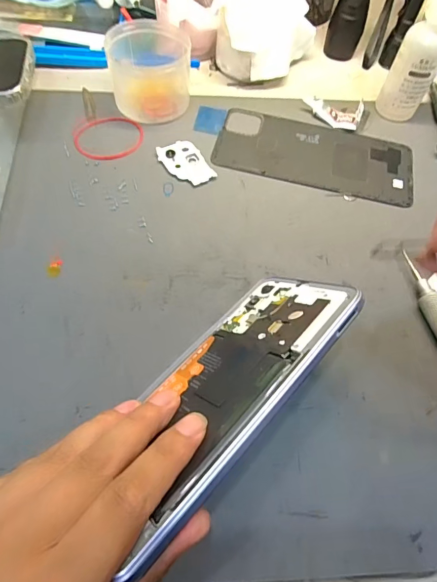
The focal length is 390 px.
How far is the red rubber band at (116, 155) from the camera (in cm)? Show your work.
Endpoints: (73, 143), (144, 134)
Real size: about 5.6 cm
Size in the image = sqrt((144 - 73)^2 + (143 - 134)^2) = 72 px
Depth = focal length * real size / size in the image = 390 * 5.6 / 72 = 30.3 cm
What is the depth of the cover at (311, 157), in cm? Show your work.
Endpoints: (219, 134), (413, 179)
Real size: about 16.1 cm
Size in the image = sqrt((413 - 219)^2 + (179 - 134)^2) = 199 px
Depth = focal length * real size / size in the image = 390 * 16.1 / 199 = 31.6 cm
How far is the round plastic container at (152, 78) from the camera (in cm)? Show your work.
Endpoints: (148, 19), (148, 124)
Real size: about 8.6 cm
Size in the image = 124 - 19 = 105 px
Depth = focal length * real size / size in the image = 390 * 8.6 / 105 = 31.9 cm
